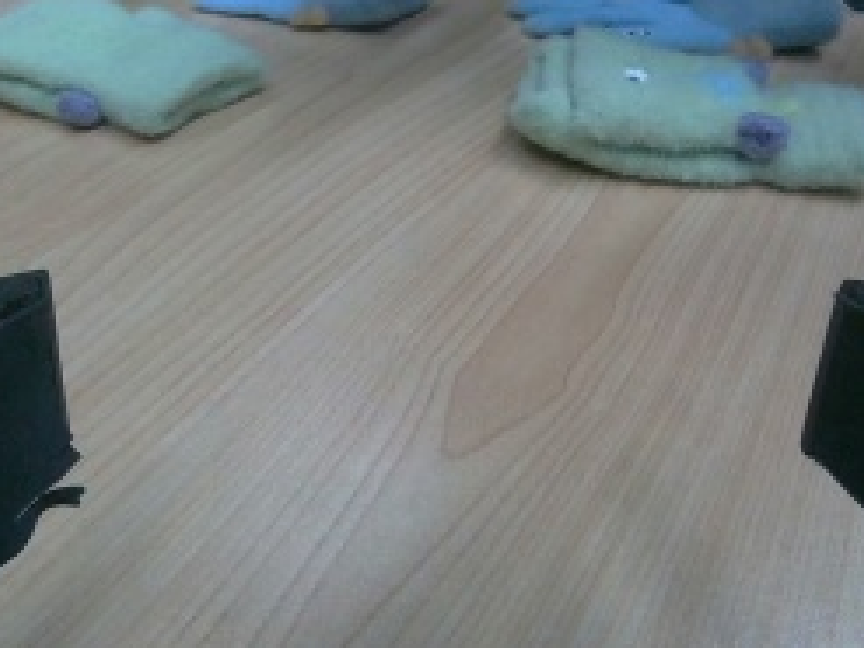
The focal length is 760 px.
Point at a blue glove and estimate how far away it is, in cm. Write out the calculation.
Location: (687, 15)
Opposite edges: (512, 14), (841, 14)
Size in pixels = 841 - 512 = 329 px
Real size ≈ 13.7 cm
Depth = focal length × real size / size in pixels = 760 × 13.7 / 329 = 31.6 cm
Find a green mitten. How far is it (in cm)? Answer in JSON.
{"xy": [666, 113], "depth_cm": 23.6}
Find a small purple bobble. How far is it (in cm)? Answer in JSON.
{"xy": [764, 131], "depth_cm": 23.1}
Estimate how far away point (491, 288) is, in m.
0.202
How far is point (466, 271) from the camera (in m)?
0.207
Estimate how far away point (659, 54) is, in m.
0.264
